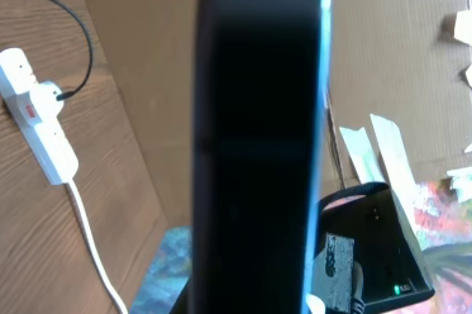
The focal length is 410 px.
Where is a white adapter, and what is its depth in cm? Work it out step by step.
Pixel: (29, 96)
Opposite edges: (7, 49), (75, 172)
Span in pixels = sqrt((75 - 7)**2 + (172 - 49)**2) = 141 px
Actual span ~ 20.3 cm
Depth = focal length * actual span / span in pixels = 410 * 20.3 / 141 = 59.0 cm
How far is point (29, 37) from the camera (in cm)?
65.4
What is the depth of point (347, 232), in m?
0.22
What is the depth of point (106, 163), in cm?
80.8
